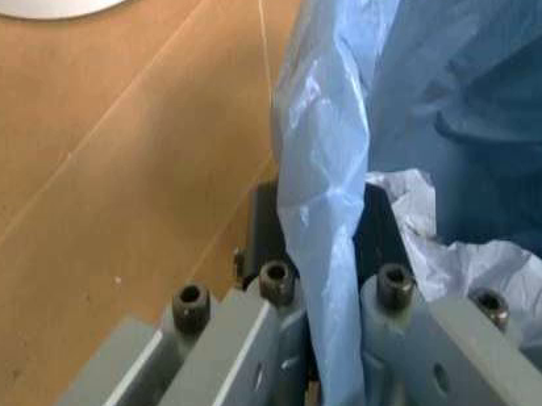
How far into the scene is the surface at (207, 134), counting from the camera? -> The depth is 434 millimetres.
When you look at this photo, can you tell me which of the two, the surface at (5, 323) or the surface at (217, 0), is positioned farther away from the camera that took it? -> The surface at (217, 0) is further away.
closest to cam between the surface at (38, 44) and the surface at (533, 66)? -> The surface at (533, 66), it seems.
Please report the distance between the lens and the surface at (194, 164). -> About 424 millimetres from the camera.
